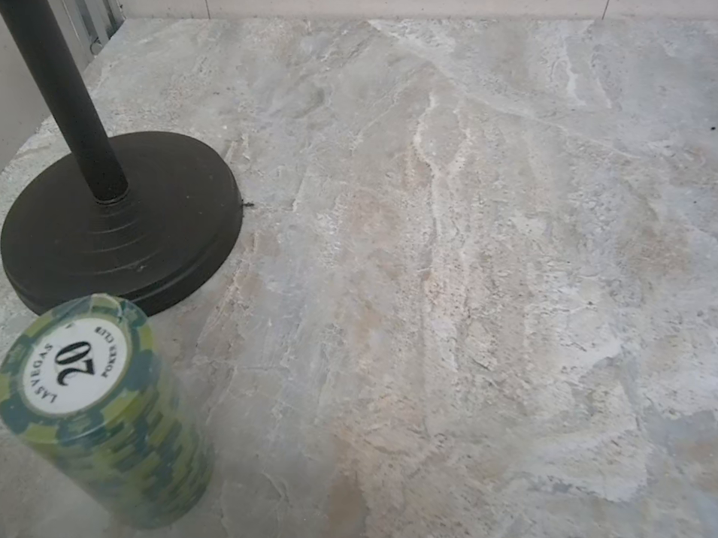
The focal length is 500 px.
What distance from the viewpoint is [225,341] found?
0.20 m

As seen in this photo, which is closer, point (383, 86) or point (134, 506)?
point (134, 506)

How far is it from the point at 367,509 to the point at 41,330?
0.350ft

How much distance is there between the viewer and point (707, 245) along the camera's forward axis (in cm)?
22.4

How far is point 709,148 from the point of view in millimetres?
263

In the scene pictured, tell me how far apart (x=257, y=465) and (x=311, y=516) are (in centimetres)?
2.4

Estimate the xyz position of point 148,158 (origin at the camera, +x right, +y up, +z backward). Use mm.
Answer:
(-106, 52, -243)

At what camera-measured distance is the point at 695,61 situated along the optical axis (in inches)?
12.45

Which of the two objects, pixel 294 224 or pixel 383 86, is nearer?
pixel 294 224

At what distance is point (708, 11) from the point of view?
358 millimetres

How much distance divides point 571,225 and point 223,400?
0.16 meters

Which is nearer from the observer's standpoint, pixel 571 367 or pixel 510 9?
pixel 571 367

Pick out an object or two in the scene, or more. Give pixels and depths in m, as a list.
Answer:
- stand [119, 220]: 0.219 m

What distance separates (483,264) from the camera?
0.717ft

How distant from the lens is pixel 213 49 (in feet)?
1.14

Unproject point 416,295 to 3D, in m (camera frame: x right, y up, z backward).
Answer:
(0.022, -0.011, -0.208)

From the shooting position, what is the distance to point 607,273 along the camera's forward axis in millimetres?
215

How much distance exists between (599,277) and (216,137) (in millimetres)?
203
